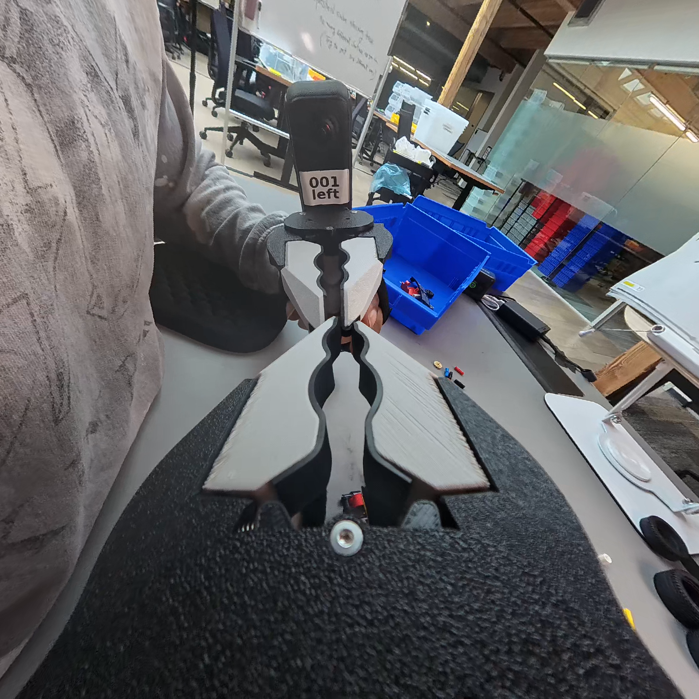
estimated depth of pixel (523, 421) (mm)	410
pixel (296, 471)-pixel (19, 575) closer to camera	pixel (296, 471)
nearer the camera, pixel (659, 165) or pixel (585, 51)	pixel (659, 165)
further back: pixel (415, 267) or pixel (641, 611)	pixel (415, 267)
